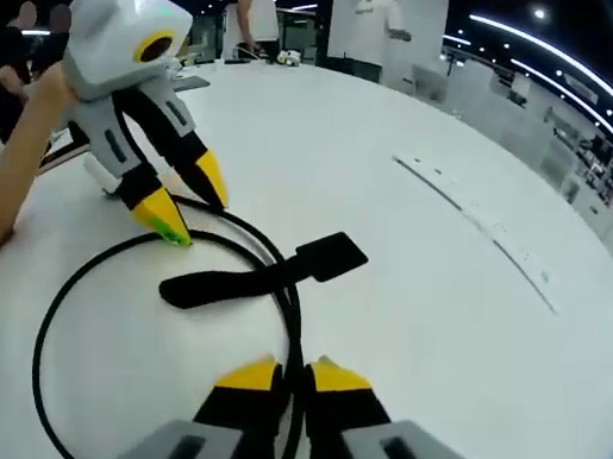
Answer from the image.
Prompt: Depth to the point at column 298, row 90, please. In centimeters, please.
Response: That's 58.8 cm.

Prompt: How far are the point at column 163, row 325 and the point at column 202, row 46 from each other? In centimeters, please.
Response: Somewhere around 638.8 cm.

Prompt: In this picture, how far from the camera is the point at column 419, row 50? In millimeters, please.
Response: 1880 mm, roughly.

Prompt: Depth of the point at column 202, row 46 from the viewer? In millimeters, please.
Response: 4278 mm from the camera.

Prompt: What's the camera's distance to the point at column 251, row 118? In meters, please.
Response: Estimated at 0.384 m.

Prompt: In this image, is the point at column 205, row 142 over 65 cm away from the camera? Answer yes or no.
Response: No.

